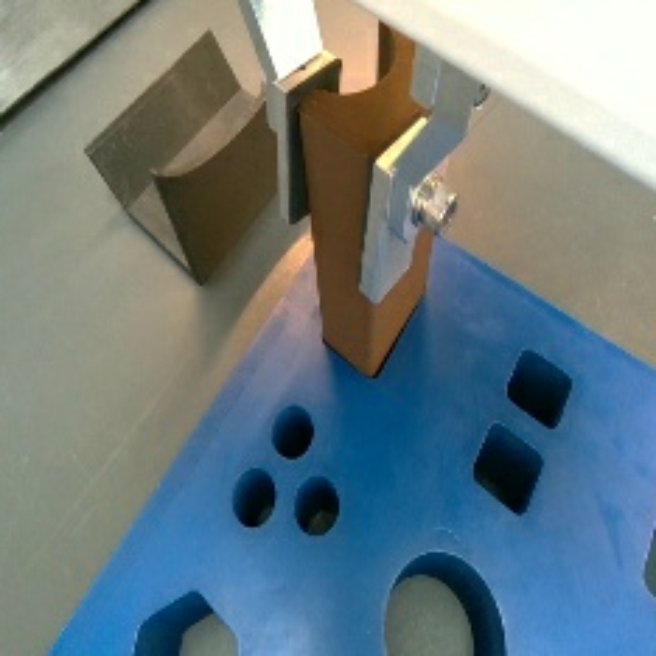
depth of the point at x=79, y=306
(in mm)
287 millimeters
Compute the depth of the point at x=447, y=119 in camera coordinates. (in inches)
3.9 inches
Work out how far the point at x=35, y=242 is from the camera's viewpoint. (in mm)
312 millimeters
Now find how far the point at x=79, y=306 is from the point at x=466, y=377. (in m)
0.246 meters
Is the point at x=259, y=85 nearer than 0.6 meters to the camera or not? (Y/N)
Y
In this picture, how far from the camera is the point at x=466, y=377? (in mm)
210 millimeters
